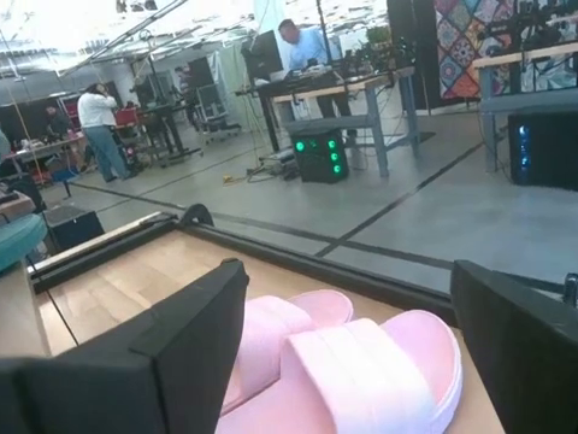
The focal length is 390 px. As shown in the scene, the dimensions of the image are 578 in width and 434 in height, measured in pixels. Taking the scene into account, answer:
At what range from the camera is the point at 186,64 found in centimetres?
498.4

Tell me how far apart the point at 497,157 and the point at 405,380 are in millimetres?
3302

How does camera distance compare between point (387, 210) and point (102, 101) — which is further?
point (102, 101)

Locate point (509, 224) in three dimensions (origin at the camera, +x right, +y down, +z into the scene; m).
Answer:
(1.283, 0.045, 2.175)

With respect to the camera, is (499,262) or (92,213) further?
(92,213)

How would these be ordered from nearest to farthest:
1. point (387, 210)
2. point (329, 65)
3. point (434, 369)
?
1. point (434, 369)
2. point (387, 210)
3. point (329, 65)

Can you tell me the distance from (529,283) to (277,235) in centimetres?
162.4

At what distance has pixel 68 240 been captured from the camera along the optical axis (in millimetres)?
2237

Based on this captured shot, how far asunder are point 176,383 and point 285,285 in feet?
1.391

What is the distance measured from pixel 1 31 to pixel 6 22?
116 mm

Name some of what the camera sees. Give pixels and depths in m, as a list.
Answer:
- pink slides [355, 363]: 0.253 m

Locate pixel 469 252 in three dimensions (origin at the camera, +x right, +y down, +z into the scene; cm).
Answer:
(96.2, 18.9, 201.9)

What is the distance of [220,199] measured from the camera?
3.926m

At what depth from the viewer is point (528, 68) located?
2.889m

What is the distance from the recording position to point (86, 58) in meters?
4.727

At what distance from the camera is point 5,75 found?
451.6 cm

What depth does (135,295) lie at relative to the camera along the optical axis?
56.9 cm

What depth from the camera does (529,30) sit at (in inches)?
105.30
